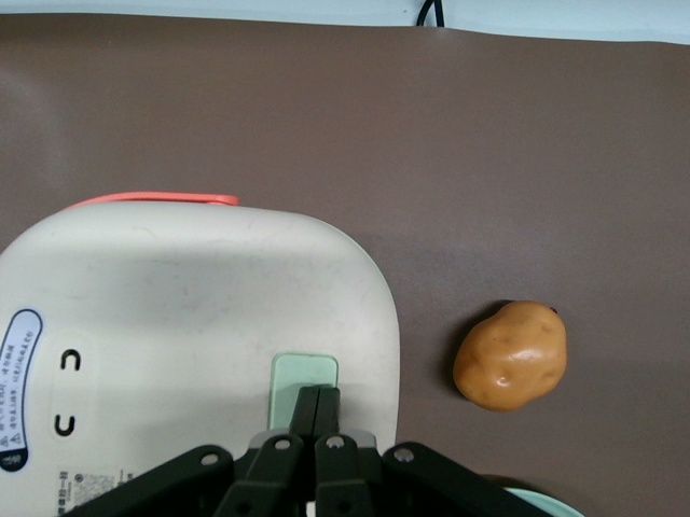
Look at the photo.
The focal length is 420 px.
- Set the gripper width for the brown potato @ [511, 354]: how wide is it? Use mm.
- 89 mm
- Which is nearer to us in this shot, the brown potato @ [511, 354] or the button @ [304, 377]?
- That's the button.
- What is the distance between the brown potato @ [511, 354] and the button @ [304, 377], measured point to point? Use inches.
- About 7.3 in.
